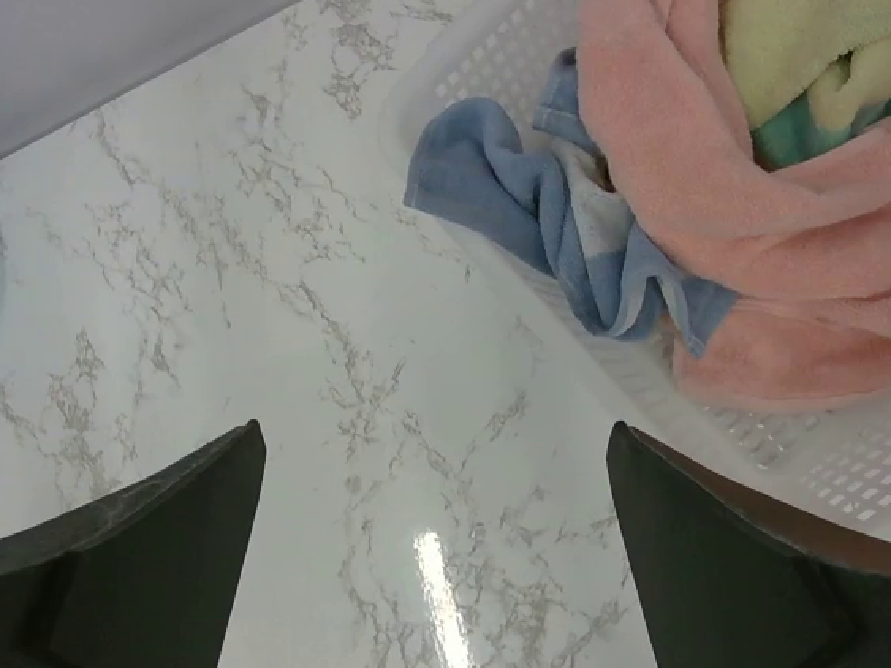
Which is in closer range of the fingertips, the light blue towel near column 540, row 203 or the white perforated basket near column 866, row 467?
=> light blue towel
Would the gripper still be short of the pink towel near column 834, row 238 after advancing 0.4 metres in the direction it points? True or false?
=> false
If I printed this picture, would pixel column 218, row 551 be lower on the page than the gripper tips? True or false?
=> true
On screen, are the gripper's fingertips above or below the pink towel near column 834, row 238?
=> below
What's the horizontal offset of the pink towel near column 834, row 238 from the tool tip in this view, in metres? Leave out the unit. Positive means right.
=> 0.197
